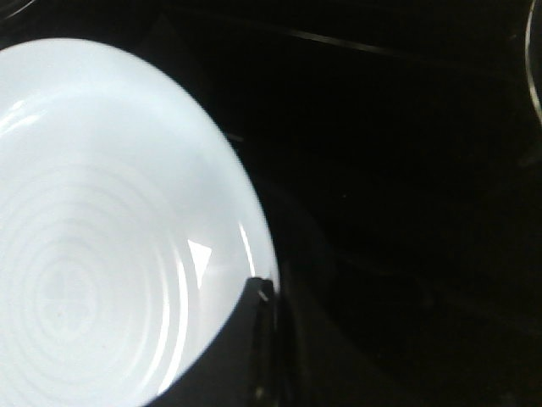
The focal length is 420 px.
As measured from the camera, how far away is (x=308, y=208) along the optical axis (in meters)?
0.190

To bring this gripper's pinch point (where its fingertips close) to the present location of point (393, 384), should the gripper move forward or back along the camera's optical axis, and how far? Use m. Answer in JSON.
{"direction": "back", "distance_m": 0.051}

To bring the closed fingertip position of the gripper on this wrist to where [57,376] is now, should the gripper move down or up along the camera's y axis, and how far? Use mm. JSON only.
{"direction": "down", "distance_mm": 27}

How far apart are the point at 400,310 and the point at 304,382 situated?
11.5 cm

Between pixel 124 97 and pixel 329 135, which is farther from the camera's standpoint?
pixel 329 135

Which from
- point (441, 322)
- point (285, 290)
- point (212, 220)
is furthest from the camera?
point (441, 322)

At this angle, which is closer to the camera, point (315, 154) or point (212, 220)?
point (212, 220)

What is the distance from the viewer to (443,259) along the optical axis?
0.560ft

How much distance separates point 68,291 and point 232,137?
10.4cm

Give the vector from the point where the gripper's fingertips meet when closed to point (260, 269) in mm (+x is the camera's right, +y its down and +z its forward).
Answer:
(-5, -10, 3)

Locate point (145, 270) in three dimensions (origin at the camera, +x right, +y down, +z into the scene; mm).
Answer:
(-39, 24, 133)

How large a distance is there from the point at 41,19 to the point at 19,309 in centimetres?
20.3

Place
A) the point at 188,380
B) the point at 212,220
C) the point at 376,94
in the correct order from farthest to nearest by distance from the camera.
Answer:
the point at 376,94 → the point at 212,220 → the point at 188,380

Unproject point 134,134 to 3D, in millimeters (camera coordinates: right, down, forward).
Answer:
(-43, -19, 134)

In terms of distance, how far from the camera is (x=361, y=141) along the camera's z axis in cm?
19.1

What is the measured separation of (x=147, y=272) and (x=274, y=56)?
0.130m

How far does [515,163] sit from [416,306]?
71mm

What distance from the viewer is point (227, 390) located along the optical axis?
65 millimetres

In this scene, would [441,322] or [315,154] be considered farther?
[315,154]

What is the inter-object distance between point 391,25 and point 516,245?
11.3cm

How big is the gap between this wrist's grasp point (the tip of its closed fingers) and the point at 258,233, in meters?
0.022

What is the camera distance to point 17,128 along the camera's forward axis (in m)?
0.147

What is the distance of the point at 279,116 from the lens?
0.668ft

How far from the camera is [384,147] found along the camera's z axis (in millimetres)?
188

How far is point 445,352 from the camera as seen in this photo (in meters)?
0.162

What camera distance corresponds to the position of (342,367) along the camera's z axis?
7.1cm

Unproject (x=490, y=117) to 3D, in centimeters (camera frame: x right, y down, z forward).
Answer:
(9.5, -3.2, 17.9)
